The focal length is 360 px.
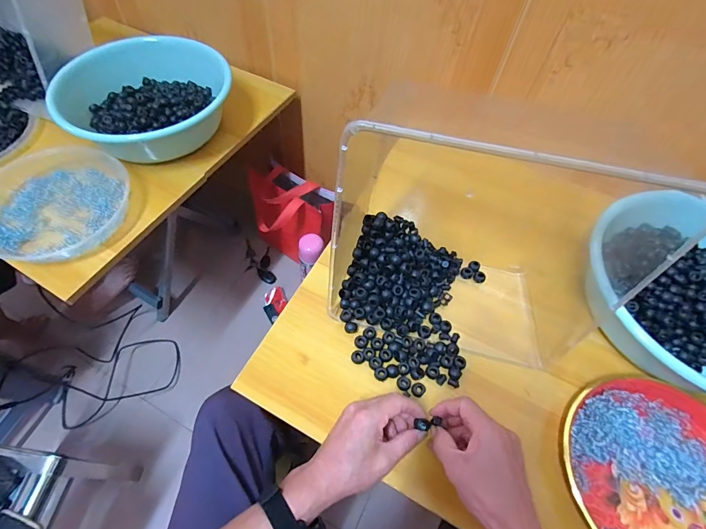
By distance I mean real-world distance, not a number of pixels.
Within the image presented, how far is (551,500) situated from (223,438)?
1.441 feet

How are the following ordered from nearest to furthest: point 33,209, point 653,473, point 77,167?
point 653,473, point 33,209, point 77,167

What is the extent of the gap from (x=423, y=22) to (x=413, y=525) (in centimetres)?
92.0

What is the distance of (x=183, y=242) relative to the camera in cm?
106.4

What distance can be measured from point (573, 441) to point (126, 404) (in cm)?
89.0

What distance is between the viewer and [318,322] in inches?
19.82

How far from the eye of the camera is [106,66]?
61.8cm

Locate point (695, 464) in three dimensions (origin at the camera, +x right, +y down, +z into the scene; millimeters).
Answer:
(386, 227, 431)

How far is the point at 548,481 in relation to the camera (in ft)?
1.497

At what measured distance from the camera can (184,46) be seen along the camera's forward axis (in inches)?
24.57

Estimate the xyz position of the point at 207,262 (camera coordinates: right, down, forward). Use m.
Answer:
(-0.449, -0.005, 1.096)

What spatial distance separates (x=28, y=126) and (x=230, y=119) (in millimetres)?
349

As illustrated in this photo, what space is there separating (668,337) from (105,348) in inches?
44.25

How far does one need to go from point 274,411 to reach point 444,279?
29.6 centimetres

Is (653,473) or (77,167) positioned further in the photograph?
(77,167)

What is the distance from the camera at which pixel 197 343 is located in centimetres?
95.3

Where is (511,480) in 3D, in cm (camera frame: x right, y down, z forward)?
(14.3, 19.6, 33.8)

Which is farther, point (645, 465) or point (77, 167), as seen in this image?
point (77, 167)

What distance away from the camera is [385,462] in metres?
0.382

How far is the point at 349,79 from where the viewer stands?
68.7 centimetres

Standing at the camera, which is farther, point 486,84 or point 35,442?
point 35,442

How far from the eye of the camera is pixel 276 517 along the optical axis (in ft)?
1.149

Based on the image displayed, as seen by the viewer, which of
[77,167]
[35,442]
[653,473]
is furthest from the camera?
[35,442]
